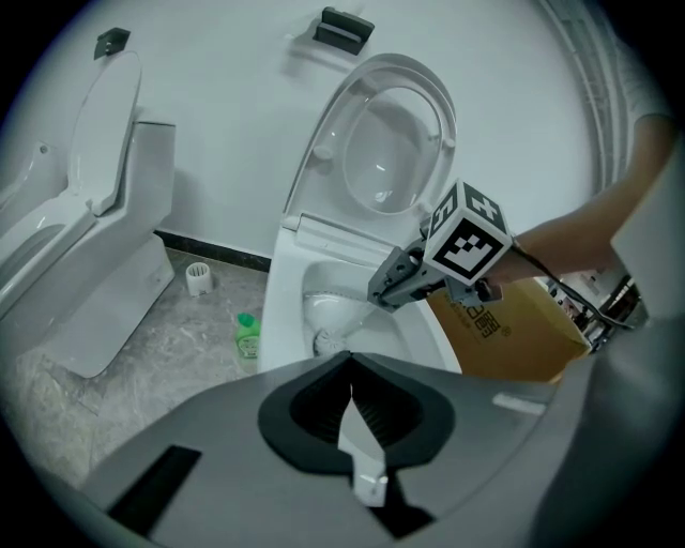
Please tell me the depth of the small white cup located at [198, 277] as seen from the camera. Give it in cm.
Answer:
From where the picture was taken, the small white cup located at [198, 277] is about 51.5 cm away.
